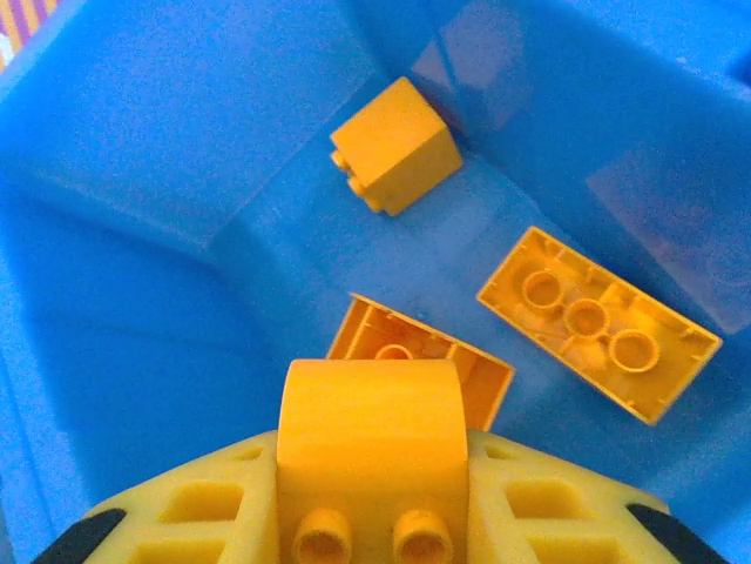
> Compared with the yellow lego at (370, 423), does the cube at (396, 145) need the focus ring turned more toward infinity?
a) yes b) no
a
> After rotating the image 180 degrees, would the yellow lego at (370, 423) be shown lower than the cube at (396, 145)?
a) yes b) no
b
